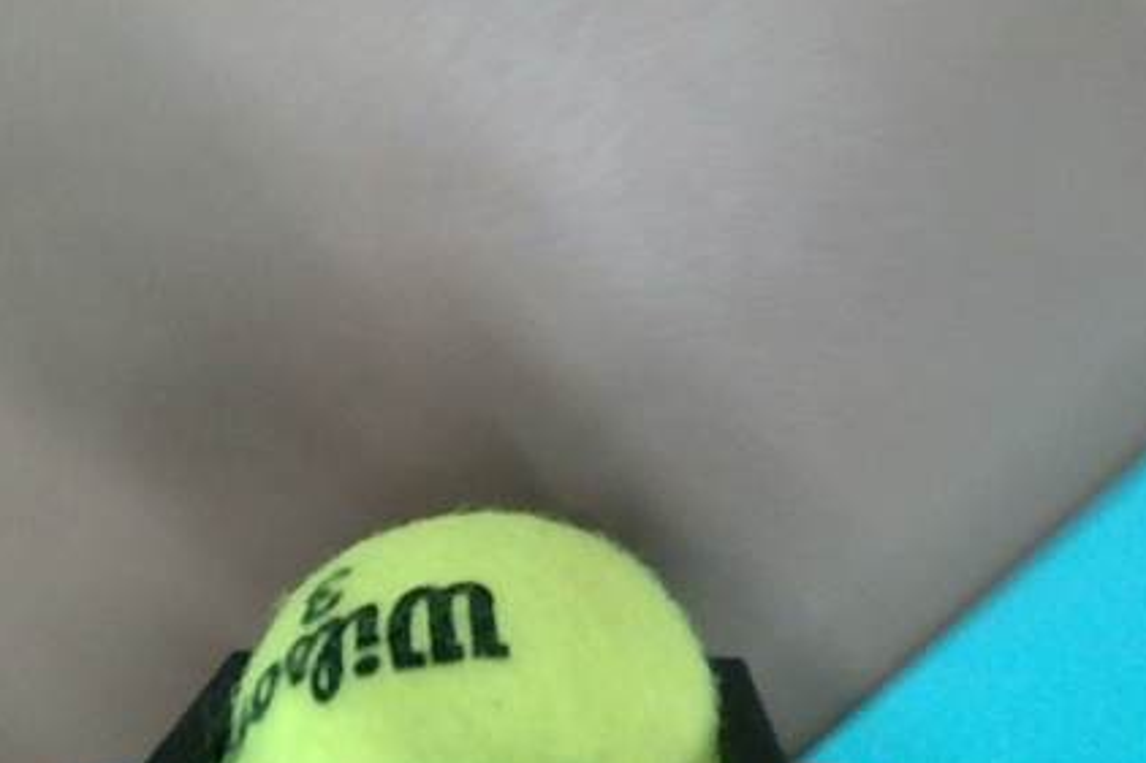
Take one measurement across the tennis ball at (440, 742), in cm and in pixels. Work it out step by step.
Real span ≈ 6.0 cm
Edges: (232, 742), (715, 742)
Apparent span = 715 − 232 = 483 px
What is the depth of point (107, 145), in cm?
21.0
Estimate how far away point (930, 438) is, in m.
0.232
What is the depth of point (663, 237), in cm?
22.2
